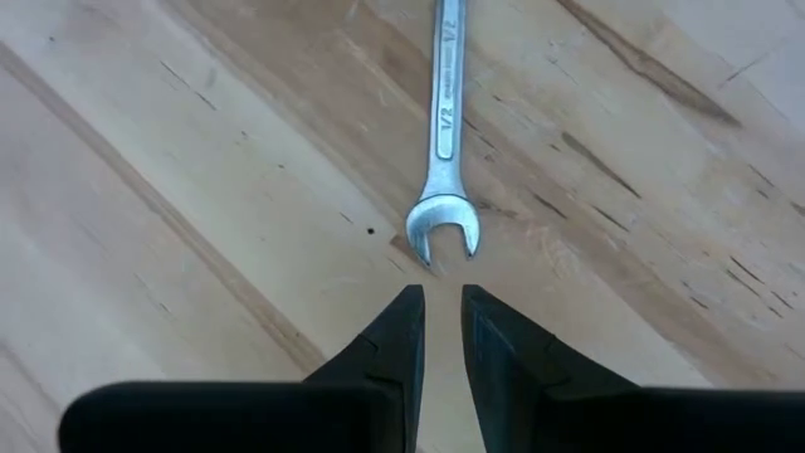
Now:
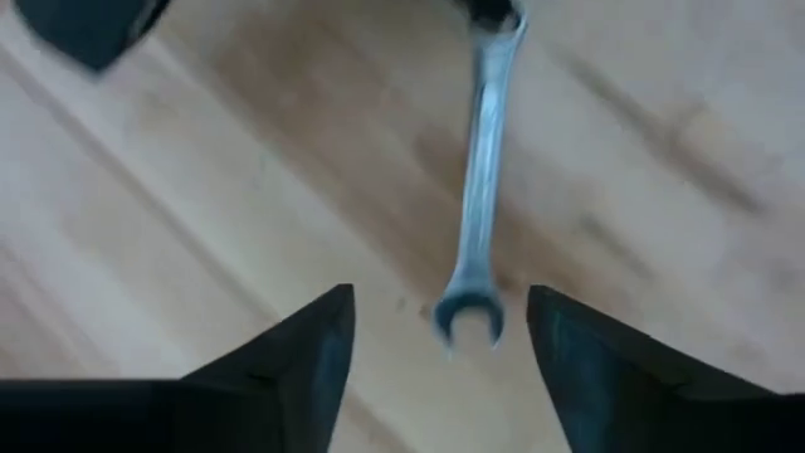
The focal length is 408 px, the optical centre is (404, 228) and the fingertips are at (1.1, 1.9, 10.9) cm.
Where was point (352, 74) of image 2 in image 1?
out of view
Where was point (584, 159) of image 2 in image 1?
[553, 71]
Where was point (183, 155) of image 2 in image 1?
[113, 69]
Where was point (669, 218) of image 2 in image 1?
[646, 133]
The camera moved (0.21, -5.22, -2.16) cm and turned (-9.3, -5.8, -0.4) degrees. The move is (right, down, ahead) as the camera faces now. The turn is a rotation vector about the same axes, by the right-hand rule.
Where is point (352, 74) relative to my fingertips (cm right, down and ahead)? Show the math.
Match in image 1: out of view, so can't triangulate
Depth ~ 15.4 cm
Right of the camera = (x - centre x) * depth / focal length = (352 - 404) * 15.4 / 408 = -2.0 cm
Down from the camera = (y - centre y) * depth / focal length = (74 - 228) * 15.4 / 408 = -5.8 cm
Offset = (right, down, depth) - fingertips = (-2.0, -5.8, 15.4) - (1.1, 1.9, 10.9) = (-3.1, -7.7, 4.5) cm
If I closed now, would that point be between the fingertips? no
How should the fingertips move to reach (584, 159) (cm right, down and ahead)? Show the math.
Match in image 1: (553, 71)
Lens distortion: small
Without the rotation = (553, 71) rotated by (9.3, 5.8, 0.4) degrees = (618, -19)
Disparity in y = -19 - 159 = -178 px
Pixels from centre = -19 - 228 = -247 px
Depth = (focal length * move down - pixels from centre * move ahead) / disparity = (408 * (-5.22) - (-247) * (-2.16)) / (-178) = (-2129.76 - 533.52) / (-178) = -2663.28 / (-178) = 15.0 cm
Right of the camera = (x - centre x) * depth / focal length = (584 - 404) * 15.0 / 408 = 6.6 cm
Down from the camera = (y - centre y) * depth / focal length = (159 - 228) * 15.0 / 408 = -2.5 cm
Offset = (right, down, depth) - fingertips = (6.6, -2.5, 15.0) - (1.1, 1.9, 10.9) = (5.5, -4.4, 4.1) cm
If I closed now, would that point be between the fingertips? no
